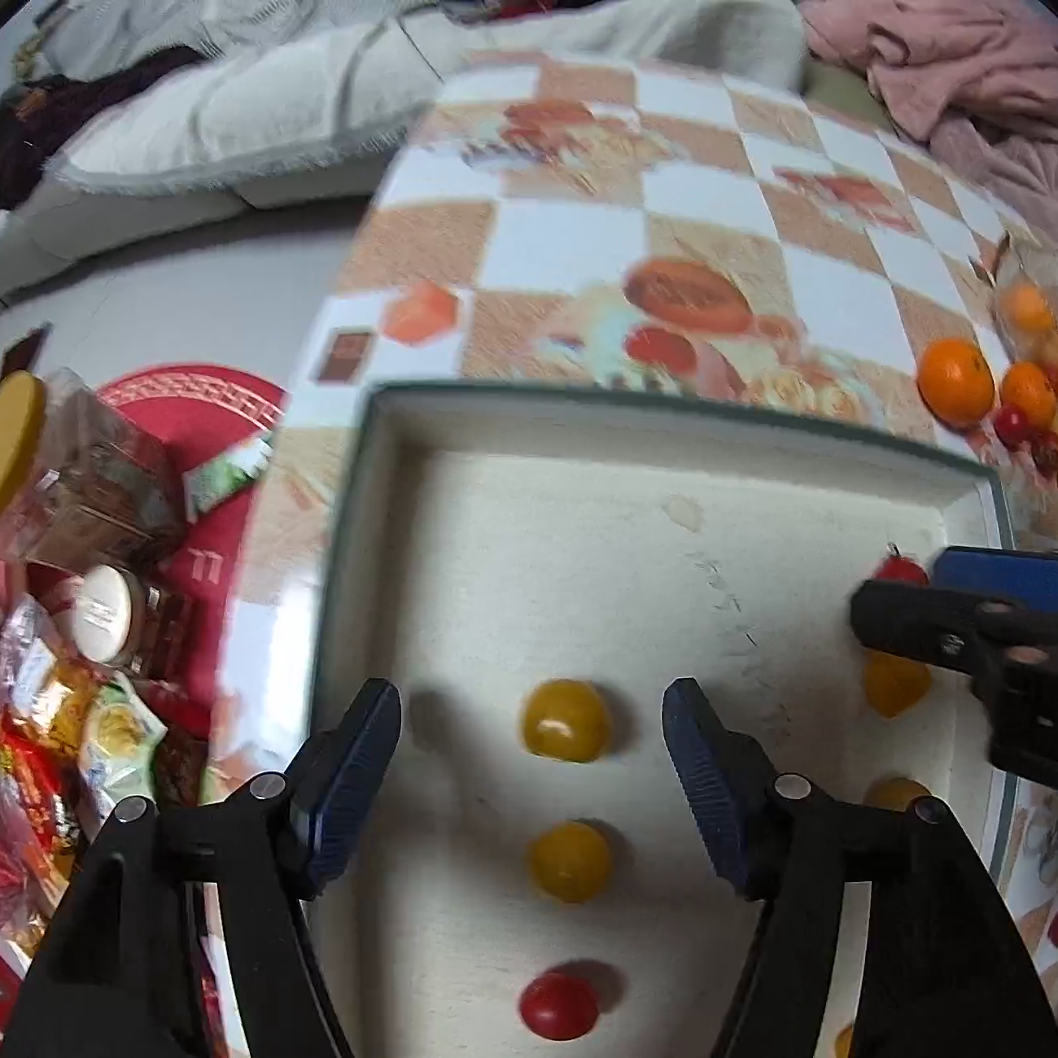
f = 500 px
Suppose the picture is spun 180°: on which side of the yellow cherry tomato seen at (x=565, y=718) does the jar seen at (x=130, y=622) land, left or right? Format: JSON
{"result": "right"}
If the photo were cut vertically halfway between the jar and the yellow cherry tomato seen at (x=565, y=718), would the yellow cherry tomato seen at (x=565, y=718) be on the right or left piece? Format: JSON
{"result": "right"}
Imagine walking toward the camera from a point far beyond both objects along its line of sight. Which would you reach first, the yellow cherry tomato seen at (x=565, y=718) or the jar? Format: JSON
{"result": "the jar"}
If a radar at the camera scanned the scene, which of the jar or the yellow cherry tomato seen at (x=565, y=718) would give the longer echo delay? Format: JSON
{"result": "the jar"}
